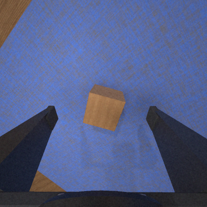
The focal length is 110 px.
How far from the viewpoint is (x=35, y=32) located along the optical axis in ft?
0.496

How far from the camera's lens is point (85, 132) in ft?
0.709

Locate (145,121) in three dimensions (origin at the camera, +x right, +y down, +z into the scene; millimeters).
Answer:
(78, 35, 196)

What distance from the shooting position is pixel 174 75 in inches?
6.34

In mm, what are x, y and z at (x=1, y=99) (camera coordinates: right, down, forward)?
(-198, -7, 200)

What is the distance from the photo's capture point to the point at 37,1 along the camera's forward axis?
0.451 ft

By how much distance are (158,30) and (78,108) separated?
6.68 inches

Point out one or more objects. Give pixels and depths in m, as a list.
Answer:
- block [104,107]: 0.138 m

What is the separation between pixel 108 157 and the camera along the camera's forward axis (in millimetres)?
239

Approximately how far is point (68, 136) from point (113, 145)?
0.099 m

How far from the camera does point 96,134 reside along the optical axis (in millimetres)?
216

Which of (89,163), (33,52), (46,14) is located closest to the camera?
(46,14)

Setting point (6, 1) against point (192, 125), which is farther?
point (6, 1)

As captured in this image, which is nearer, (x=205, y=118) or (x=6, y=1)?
(x=205, y=118)

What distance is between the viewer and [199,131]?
196 millimetres

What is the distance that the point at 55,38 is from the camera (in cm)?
15.3

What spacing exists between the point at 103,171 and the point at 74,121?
155mm

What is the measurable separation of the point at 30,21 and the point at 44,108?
0.136m
